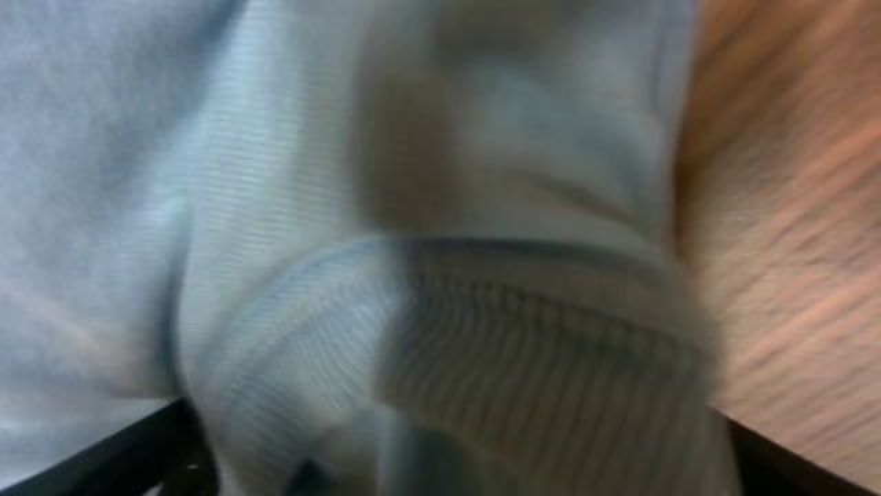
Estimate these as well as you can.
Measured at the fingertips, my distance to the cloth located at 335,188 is 5.1 centimetres.
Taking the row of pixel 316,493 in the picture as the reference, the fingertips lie above it.
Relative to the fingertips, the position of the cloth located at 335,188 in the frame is higher.
